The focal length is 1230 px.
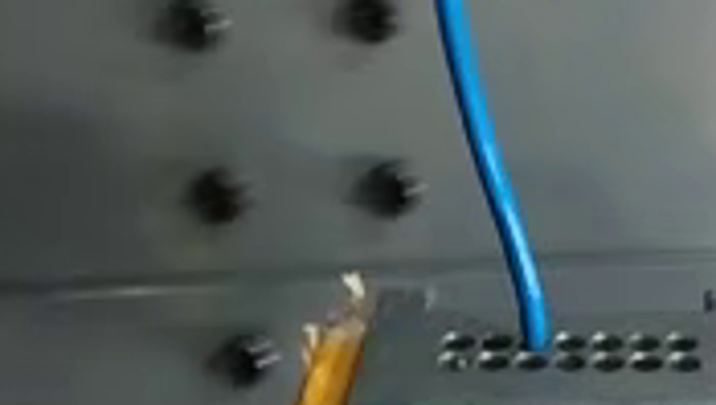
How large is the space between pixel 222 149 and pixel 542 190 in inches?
2.22

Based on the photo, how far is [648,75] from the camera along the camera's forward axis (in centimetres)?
20.4

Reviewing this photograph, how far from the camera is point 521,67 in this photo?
0.208 meters

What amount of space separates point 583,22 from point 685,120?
2.4 cm

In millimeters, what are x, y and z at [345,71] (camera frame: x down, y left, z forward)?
(-23, 2, 214)

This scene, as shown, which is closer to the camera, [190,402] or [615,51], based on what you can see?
[615,51]

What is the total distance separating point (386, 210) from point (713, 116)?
0.194ft

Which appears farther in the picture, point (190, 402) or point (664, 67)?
point (190, 402)

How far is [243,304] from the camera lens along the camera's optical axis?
0.227m

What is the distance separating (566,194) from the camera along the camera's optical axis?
211mm

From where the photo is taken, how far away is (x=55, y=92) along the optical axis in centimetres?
22.6

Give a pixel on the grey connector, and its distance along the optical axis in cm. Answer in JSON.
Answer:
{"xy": [558, 394], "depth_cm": 11.0}

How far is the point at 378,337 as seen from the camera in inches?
4.83

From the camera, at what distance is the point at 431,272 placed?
219mm

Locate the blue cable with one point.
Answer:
(468, 51)

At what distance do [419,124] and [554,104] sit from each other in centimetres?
2.4

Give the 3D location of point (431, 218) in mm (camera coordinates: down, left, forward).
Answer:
(3, -13, 217)

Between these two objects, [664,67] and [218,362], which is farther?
[218,362]

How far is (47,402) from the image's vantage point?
9.42 inches
